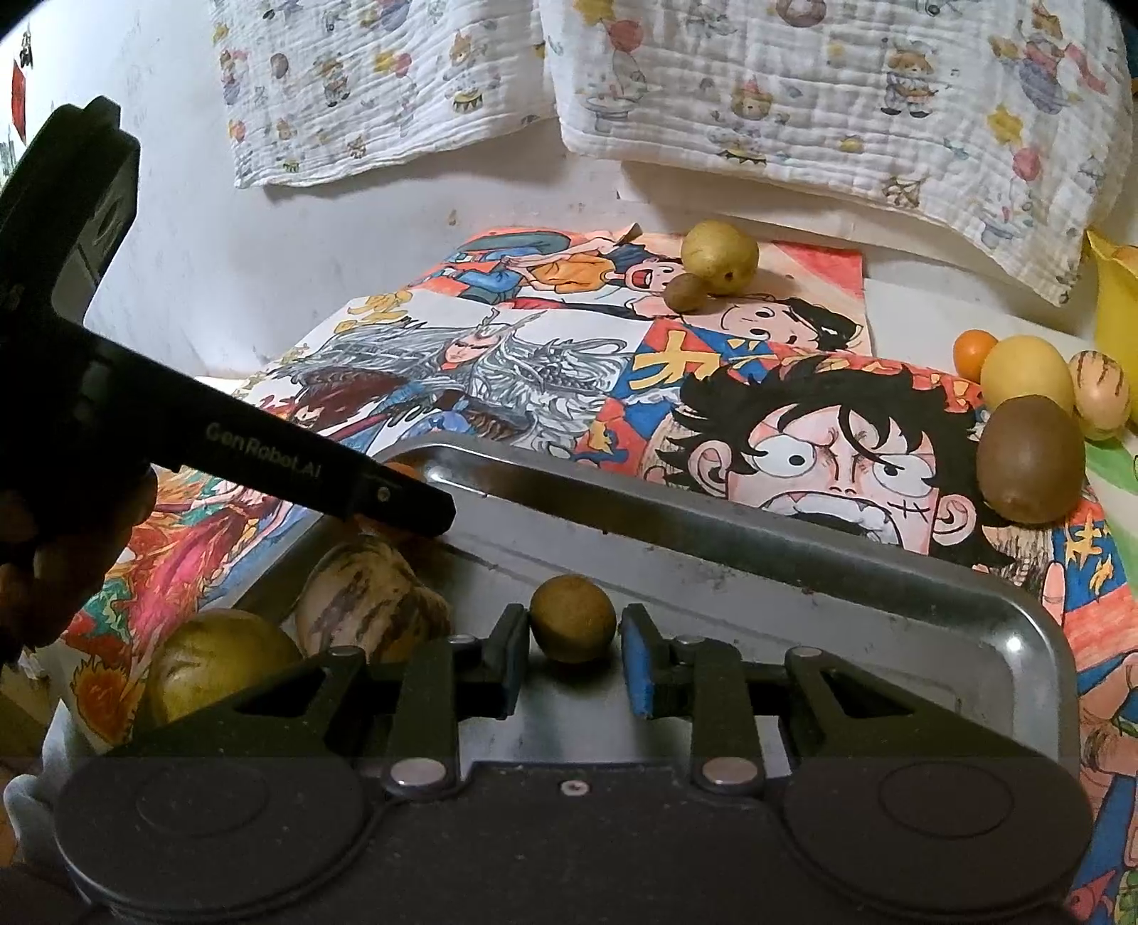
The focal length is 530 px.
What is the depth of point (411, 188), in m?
0.502
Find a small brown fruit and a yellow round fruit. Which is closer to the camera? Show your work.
Small brown fruit: at (570, 611), depth ~ 15.7 cm
Yellow round fruit: at (717, 252), depth ~ 32.6 cm
Depths: 15.7 < 32.6
Closer to the camera: small brown fruit
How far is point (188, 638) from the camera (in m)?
0.119
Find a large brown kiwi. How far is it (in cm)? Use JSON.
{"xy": [1029, 454], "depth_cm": 16.1}
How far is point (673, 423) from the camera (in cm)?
25.7
